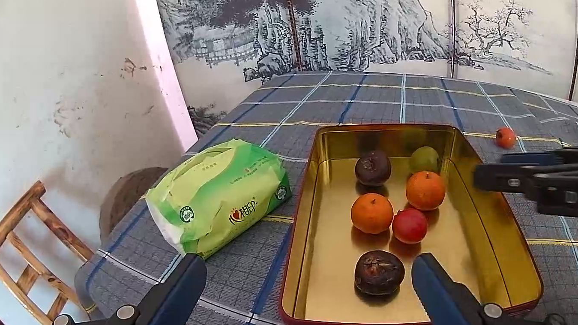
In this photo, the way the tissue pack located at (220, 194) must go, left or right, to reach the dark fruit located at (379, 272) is right.
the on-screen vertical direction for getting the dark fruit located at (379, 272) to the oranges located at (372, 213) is up
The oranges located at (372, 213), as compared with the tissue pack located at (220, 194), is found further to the right in the image.
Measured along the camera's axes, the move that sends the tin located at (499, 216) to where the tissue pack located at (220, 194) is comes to 9.6 inches left, 0.7 inches up and 1.8 inches forward.
